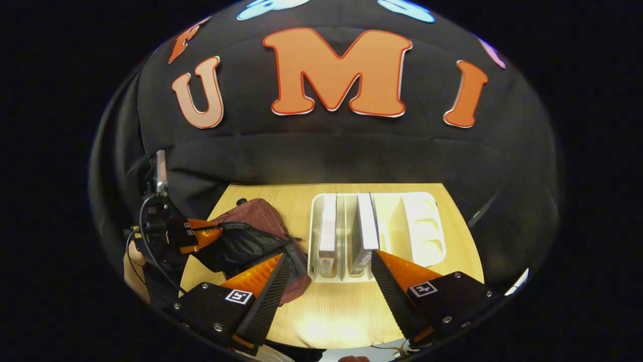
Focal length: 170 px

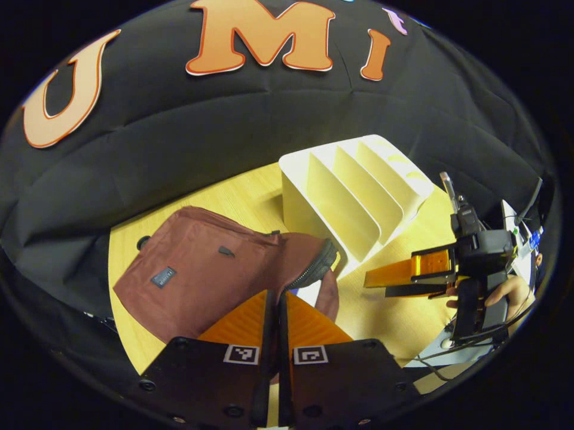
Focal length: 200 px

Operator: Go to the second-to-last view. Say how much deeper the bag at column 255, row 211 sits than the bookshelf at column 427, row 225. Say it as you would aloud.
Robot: Seventeen centimetres
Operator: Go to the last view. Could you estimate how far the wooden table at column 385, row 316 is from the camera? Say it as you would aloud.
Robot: Thirty-one centimetres
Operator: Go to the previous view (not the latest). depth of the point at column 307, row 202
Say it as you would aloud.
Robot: Sixty-eight centimetres
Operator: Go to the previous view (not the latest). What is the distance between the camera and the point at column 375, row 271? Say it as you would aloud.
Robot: Thirteen centimetres
